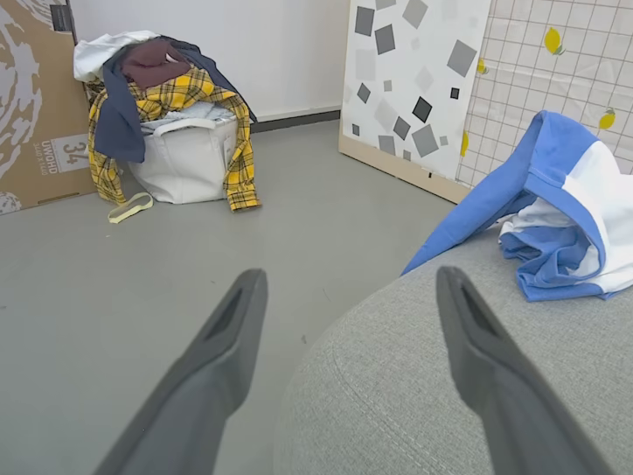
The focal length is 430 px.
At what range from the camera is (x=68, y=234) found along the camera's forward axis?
1.157 meters

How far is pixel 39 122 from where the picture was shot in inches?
46.13

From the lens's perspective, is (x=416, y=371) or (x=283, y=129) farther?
(x=283, y=129)

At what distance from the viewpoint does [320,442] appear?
0.321 metres

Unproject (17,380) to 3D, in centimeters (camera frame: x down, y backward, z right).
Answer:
(24.9, -73.9, -52.0)

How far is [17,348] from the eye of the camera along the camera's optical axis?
2.636 feet

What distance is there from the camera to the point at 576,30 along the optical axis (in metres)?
0.943

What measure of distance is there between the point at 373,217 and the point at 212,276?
1.684ft

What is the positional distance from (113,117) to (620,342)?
1.142 metres

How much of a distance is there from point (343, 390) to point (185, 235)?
0.927 metres

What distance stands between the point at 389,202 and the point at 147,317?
796mm

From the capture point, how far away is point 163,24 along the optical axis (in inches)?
58.43

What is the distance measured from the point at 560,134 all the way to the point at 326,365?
31.9 cm

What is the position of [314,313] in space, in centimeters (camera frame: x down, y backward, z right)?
(15.8, -89.2, -0.4)

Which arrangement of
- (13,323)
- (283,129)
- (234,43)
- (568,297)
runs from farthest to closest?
(283,129) → (234,43) → (13,323) → (568,297)

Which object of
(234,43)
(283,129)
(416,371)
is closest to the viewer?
(416,371)

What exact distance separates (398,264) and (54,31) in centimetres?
103.8

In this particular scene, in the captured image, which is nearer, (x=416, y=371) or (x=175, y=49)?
(x=416, y=371)

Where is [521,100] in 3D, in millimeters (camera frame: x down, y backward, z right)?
(-358, -1087, 532)

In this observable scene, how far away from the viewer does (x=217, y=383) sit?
0.256 ft

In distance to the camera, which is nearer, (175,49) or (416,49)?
(175,49)

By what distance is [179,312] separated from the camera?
2.931 ft

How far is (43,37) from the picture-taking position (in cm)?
107.8
